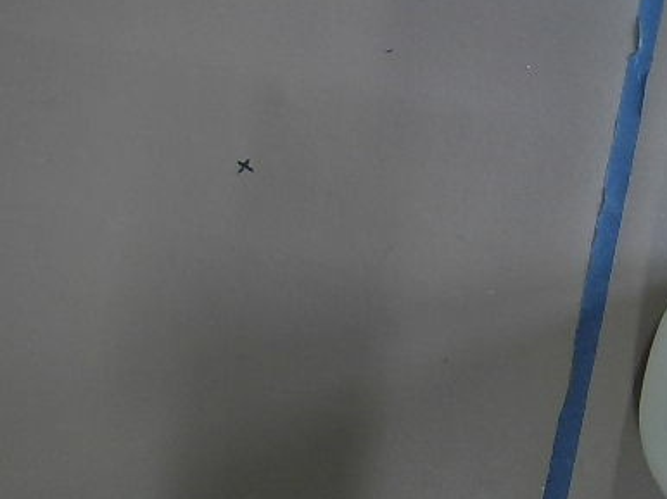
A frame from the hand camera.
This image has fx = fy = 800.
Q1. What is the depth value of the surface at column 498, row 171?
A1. 366 millimeters

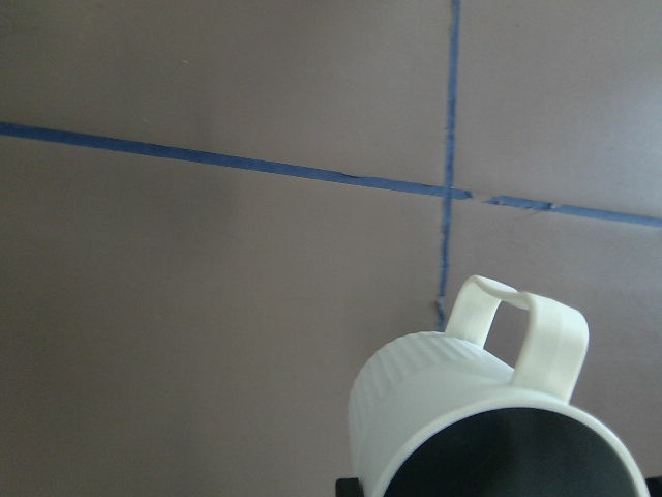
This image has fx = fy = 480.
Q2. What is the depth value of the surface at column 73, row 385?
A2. 377 millimeters

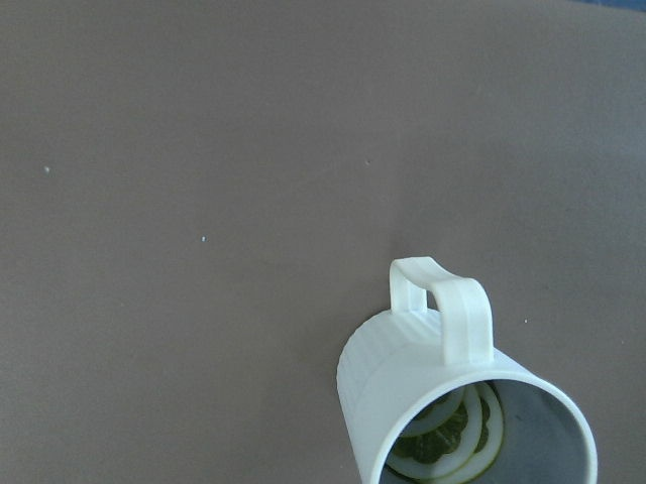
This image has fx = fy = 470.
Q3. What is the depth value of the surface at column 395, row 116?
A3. 234 millimeters

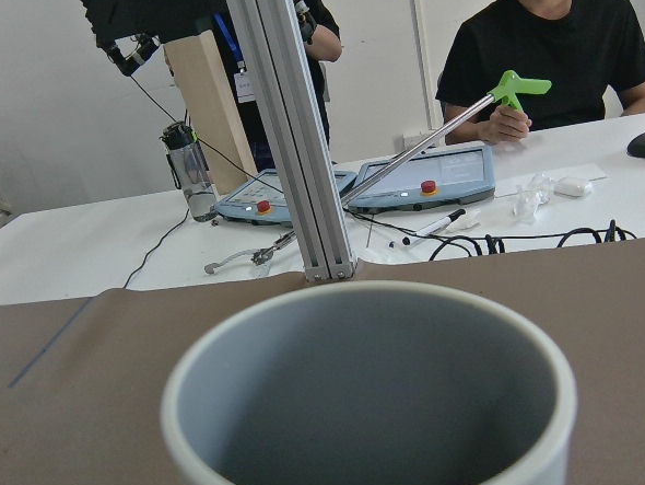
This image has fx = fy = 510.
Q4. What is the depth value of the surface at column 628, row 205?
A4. 851 millimeters

